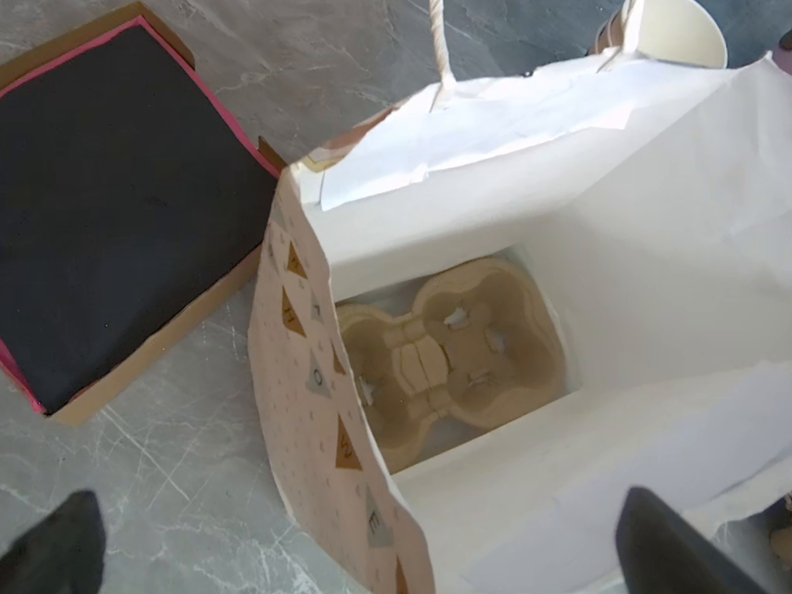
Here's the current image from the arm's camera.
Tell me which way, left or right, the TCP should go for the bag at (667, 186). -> right
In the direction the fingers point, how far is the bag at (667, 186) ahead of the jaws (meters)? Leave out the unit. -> 0.192
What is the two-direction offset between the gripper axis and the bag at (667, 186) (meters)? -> right by 0.158, then down by 0.022
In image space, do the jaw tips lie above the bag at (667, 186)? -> no
